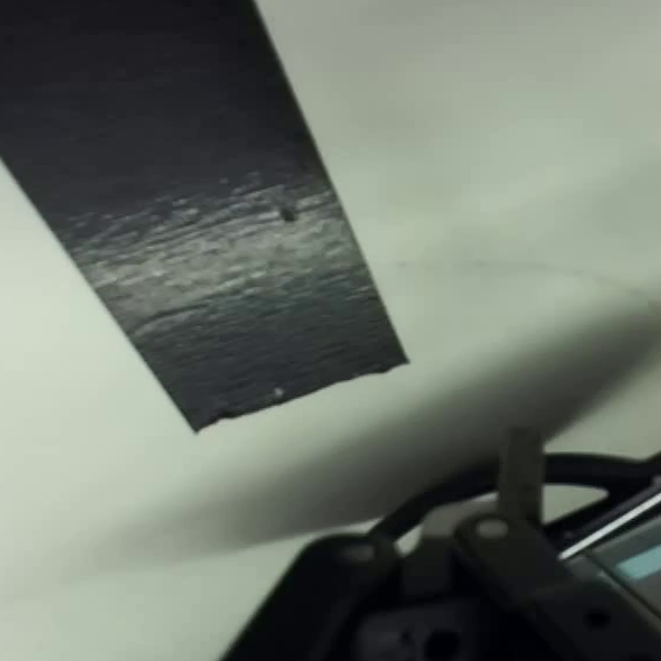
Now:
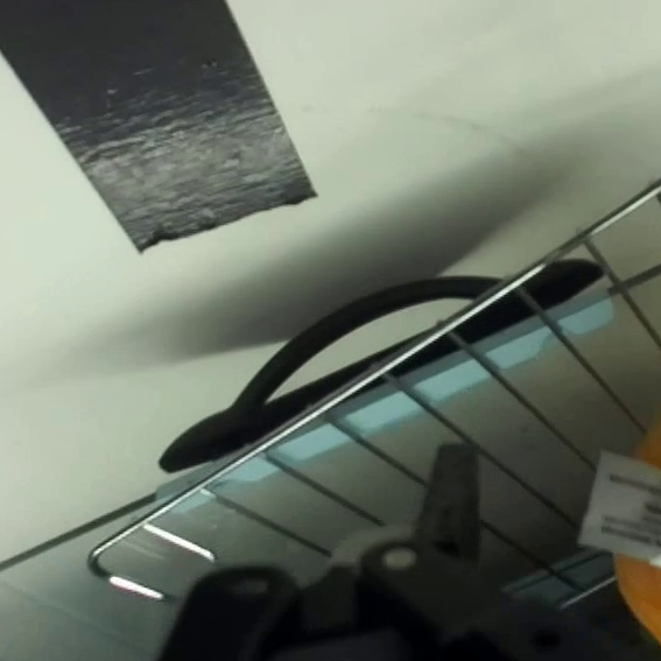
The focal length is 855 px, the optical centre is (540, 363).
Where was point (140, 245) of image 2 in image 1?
[195, 424]
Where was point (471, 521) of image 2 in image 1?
on the gripper
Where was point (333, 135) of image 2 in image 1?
[432, 294]
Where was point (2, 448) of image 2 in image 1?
[24, 649]
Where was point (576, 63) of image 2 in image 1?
out of view
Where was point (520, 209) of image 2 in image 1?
[646, 369]
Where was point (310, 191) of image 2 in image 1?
[401, 357]
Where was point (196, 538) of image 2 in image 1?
out of view
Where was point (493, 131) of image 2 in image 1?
[622, 283]
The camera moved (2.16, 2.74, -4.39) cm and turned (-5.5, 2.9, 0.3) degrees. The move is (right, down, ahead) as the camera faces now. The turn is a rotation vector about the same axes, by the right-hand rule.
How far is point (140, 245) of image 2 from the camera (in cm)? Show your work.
In image 1: (195, 424)
Lens distortion: small
With the camera's turn undone = (195, 424) rotated by (5.5, -2.9, -0.3) degrees = (145, 344)
Parallax in y = 344 - 245 = 99 px
Pixels from centre = 344 - 363 = -19 px
Depth = (focal length × move down - pixels from centre × move ahead) / parallax = (855 × 2.74 - (-19) × (-4.39)) / 99 = (2342.7 - 83.41) / 99 = 2259.29 / 99 = 22.8 cm
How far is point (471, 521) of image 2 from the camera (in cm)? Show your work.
In image 1: it moves with the camera, so can't triangulate
Depth ≈ 13.6 cm
